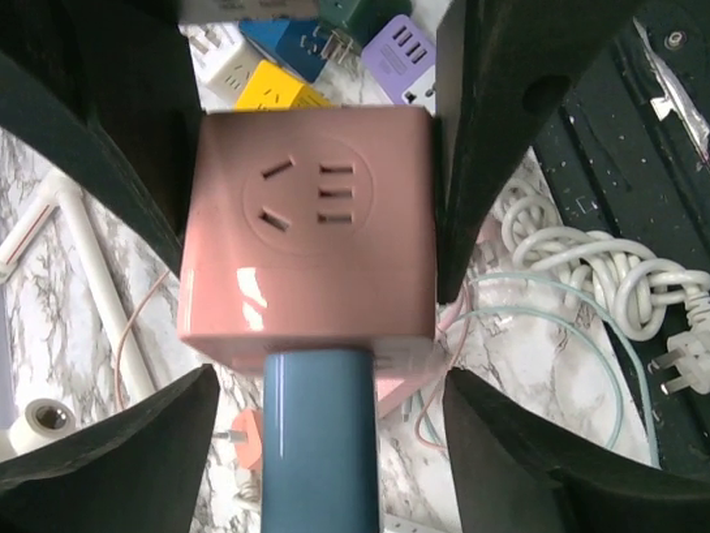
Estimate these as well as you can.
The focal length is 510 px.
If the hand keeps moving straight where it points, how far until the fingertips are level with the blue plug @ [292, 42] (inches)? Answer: 15.1
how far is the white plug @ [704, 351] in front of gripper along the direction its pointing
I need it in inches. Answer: 3.1
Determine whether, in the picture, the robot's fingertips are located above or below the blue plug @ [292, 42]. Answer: Below.
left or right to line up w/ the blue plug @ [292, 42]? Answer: left
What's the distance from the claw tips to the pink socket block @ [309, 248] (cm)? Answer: 4.9
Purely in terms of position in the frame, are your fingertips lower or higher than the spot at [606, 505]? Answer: Higher.
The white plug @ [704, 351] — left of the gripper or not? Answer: No.
